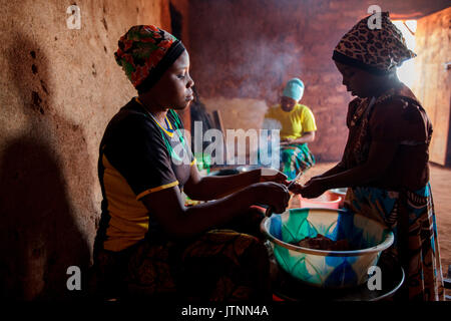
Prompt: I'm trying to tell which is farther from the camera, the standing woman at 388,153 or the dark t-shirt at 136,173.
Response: The standing woman.

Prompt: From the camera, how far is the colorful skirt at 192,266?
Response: 1.28 m.

